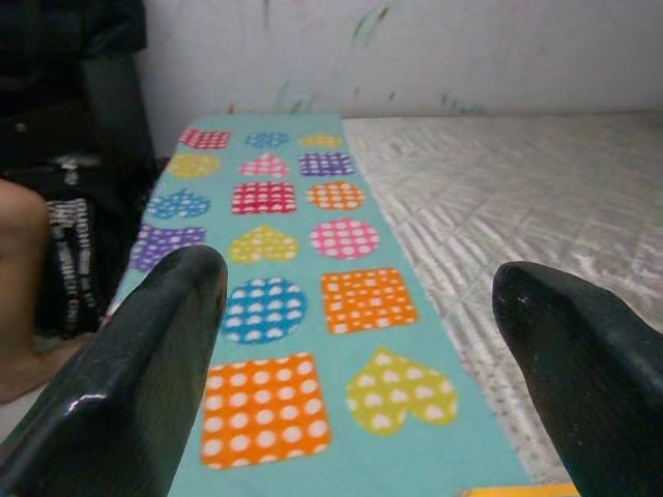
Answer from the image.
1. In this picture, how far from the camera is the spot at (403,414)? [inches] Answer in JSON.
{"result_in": 18.2}
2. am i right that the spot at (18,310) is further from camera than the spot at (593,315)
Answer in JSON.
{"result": true}
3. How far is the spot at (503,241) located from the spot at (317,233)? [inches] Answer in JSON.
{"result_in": 13.4}
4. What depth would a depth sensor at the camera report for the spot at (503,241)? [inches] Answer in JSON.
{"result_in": 30.0}
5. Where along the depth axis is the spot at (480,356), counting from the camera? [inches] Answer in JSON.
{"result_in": 21.0}
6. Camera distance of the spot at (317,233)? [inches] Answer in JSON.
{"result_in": 30.5}
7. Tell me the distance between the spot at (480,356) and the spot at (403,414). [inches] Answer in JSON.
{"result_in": 5.5}
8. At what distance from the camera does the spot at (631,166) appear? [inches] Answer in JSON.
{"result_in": 43.1}
